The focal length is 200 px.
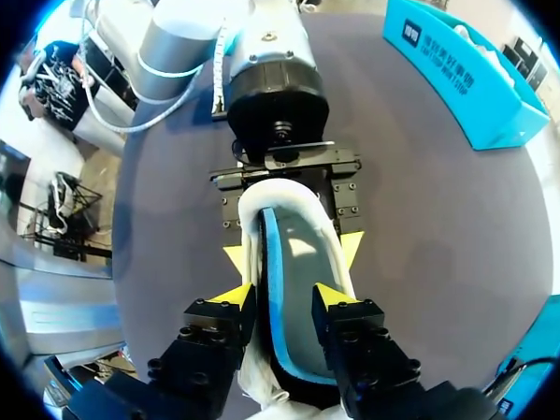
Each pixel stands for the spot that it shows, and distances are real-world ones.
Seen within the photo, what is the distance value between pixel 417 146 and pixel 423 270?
16.4cm

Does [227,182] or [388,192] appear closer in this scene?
[227,182]

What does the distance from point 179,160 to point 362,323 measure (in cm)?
30.0

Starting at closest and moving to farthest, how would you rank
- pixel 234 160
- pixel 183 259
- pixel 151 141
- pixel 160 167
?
1. pixel 183 259
2. pixel 234 160
3. pixel 160 167
4. pixel 151 141

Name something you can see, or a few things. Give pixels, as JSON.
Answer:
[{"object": "blue-edged insole", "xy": [295, 240]}]

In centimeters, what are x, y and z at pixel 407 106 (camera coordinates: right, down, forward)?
(20.0, -16.6, 23.2)

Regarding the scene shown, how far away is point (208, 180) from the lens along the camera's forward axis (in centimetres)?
24.5

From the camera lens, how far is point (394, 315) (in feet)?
0.54

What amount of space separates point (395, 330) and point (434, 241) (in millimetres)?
112

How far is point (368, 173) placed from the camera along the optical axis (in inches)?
8.40

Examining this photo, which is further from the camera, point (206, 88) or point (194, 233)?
point (206, 88)

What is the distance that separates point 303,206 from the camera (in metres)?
0.10

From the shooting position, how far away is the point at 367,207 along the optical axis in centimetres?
20.3

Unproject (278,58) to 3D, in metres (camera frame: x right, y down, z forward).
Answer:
(-0.003, -0.145, 0.148)

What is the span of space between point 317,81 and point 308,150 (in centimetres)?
6.1

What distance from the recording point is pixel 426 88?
23.7cm

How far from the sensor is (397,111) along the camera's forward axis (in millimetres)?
231

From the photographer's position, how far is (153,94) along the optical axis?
7.87 inches
